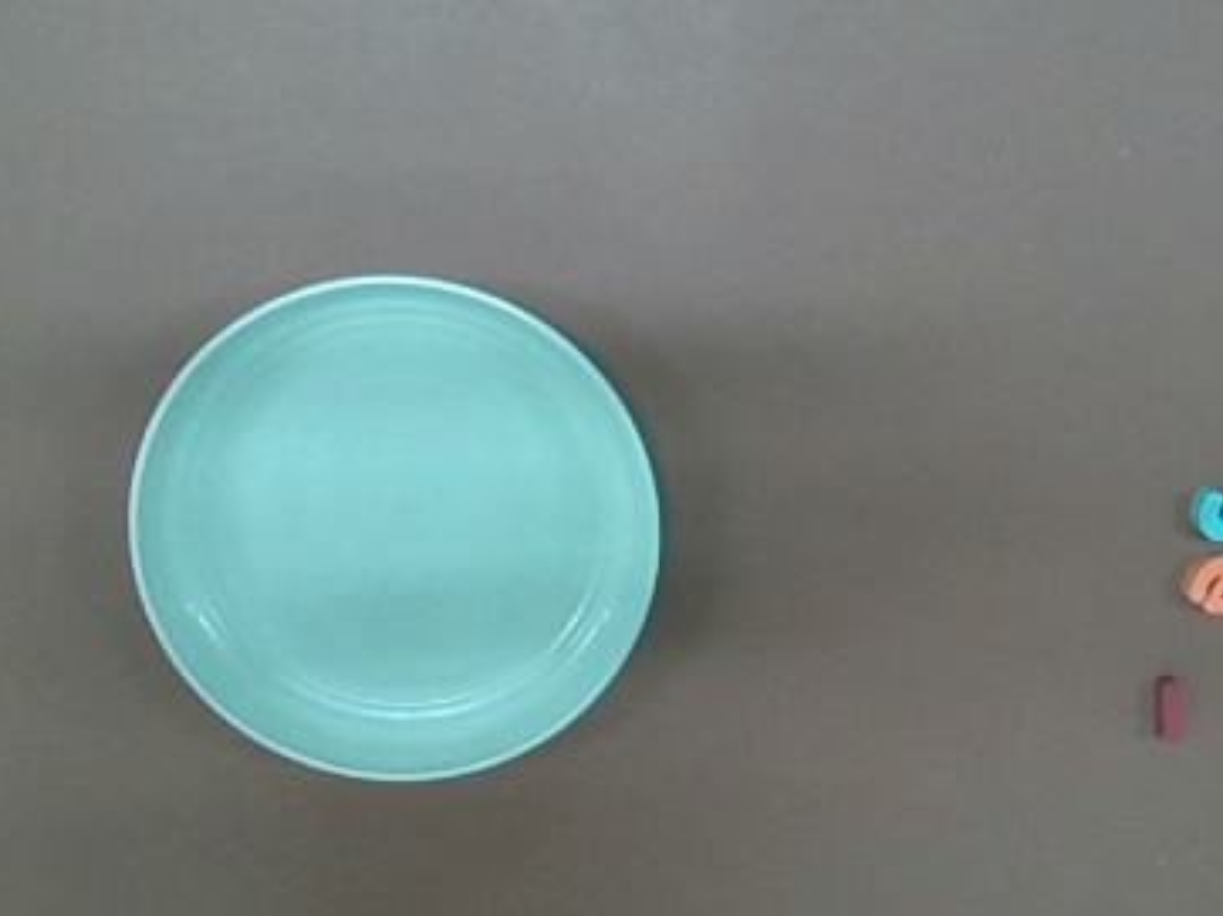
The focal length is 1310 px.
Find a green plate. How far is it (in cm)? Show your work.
Pixel: (393, 505)
Opposite edges: (130, 528), (657, 528)
Apparent size = 657 − 130 = 527 px
True size ≈ 19.6 cm
Depth = focal length × true size / apparent size = 1310 × 19.6 / 527 = 48.7 cm
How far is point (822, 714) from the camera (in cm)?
54.6
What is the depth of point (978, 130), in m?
0.486
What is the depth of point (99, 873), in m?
0.550
